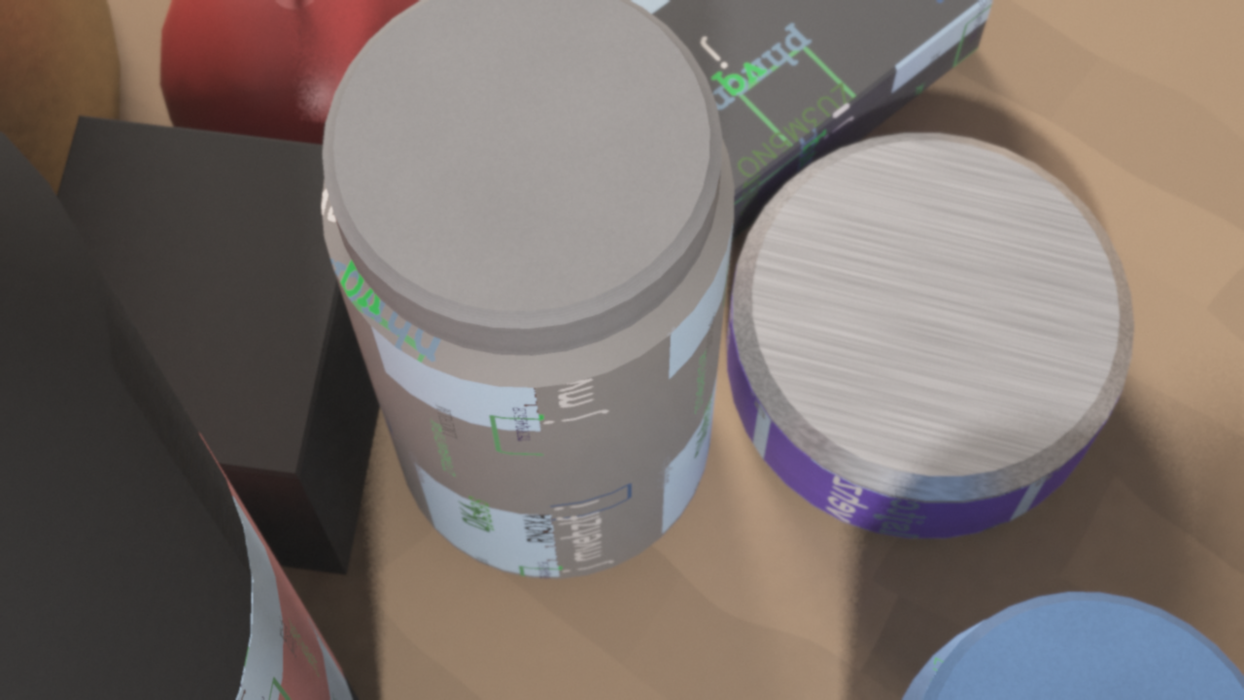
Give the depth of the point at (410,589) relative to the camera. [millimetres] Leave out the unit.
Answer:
429
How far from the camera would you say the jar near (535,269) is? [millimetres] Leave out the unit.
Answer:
304
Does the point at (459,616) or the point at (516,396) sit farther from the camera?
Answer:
point at (459,616)
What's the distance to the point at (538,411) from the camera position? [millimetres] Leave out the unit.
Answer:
328
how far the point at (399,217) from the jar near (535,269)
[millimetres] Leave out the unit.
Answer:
23
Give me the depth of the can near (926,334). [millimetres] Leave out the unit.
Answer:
412
